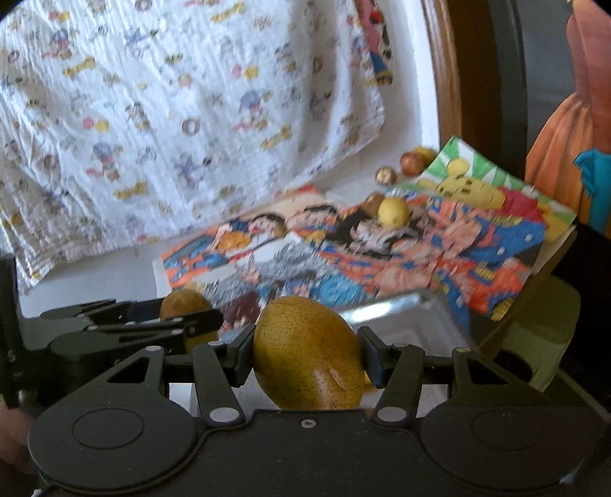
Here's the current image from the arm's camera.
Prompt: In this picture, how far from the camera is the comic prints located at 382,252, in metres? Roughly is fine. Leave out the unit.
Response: 0.44

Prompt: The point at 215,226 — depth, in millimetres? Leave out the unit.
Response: 601

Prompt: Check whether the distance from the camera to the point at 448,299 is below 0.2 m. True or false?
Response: false

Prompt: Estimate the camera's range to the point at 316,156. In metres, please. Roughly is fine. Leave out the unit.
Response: 0.60

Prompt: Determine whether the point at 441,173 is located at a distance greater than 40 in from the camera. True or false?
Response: false

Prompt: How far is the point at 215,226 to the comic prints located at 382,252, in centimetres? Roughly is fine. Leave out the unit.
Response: 36

